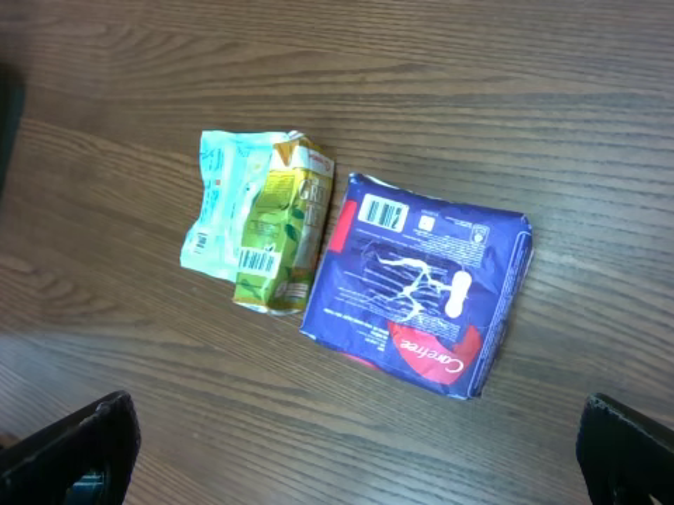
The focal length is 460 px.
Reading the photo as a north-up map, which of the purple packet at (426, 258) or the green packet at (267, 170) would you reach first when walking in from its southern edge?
the purple packet
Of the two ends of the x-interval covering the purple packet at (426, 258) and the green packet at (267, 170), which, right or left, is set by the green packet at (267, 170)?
left
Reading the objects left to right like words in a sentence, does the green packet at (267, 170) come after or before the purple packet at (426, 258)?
before
